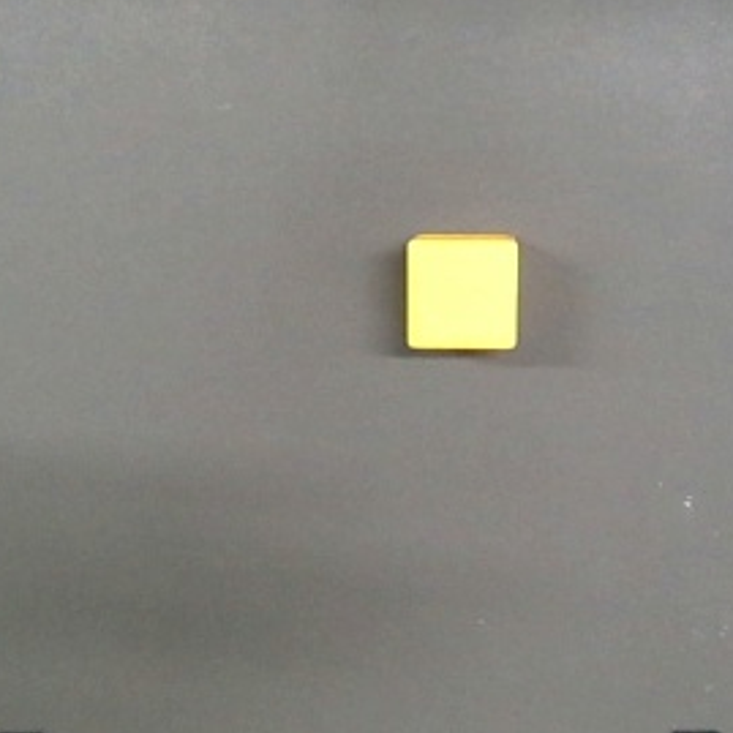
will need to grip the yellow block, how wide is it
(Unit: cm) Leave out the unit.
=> 5.0
